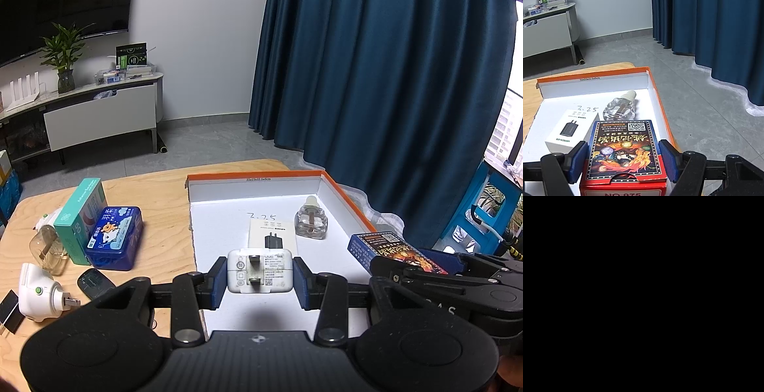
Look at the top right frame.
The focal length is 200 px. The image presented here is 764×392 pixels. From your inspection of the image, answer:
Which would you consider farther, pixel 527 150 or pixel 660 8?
pixel 660 8

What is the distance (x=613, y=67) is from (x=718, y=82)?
0.852 m

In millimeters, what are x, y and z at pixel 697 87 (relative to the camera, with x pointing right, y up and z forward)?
(314, 63, 1122)

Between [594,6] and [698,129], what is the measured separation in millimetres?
1335

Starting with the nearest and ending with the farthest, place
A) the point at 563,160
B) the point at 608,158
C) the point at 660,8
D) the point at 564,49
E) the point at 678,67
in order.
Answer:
the point at 563,160 < the point at 608,158 < the point at 678,67 < the point at 660,8 < the point at 564,49

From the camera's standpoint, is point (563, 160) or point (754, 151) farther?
point (754, 151)

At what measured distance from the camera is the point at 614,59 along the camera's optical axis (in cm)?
146.8

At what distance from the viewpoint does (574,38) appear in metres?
1.283

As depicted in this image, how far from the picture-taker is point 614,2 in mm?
1584

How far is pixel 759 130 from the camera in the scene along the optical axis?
2.686 feet

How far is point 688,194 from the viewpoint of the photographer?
0.198 ft

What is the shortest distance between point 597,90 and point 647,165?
0.938 feet

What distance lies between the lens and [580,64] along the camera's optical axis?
1.421m

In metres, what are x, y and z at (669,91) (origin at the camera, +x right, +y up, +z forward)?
(0.144, 0.037, 1.096)

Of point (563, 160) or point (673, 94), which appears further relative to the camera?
point (673, 94)

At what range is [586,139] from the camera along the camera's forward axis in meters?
0.263

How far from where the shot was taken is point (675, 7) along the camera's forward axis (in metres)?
1.285

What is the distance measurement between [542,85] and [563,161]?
324mm

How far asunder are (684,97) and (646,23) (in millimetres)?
1044

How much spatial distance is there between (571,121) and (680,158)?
0.222 metres

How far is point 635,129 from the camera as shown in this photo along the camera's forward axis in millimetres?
158

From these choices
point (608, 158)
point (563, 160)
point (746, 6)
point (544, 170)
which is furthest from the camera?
point (746, 6)

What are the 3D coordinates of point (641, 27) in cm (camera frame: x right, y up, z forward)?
(-1.0, 66.5, 180.9)
